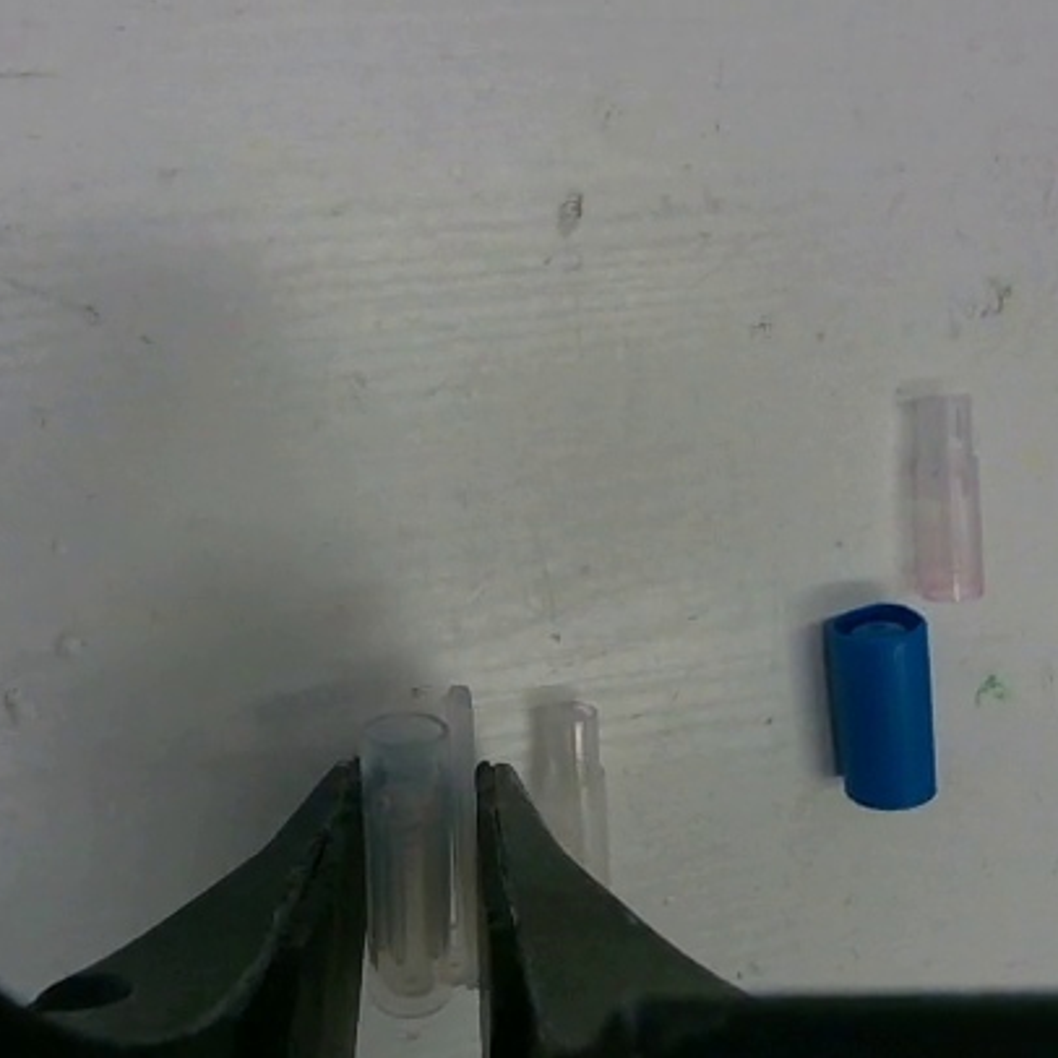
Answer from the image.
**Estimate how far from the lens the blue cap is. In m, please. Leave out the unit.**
0.158

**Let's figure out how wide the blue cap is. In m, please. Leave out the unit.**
0.015

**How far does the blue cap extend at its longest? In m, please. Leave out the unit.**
0.033

